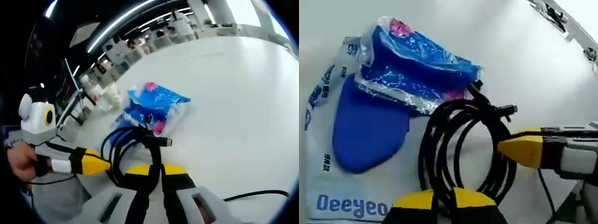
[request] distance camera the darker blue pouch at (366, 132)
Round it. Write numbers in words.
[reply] Fourteen centimetres.
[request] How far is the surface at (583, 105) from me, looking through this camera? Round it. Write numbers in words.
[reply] Forty-one centimetres.
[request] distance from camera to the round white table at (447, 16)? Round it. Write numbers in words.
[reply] Thirty-five centimetres.
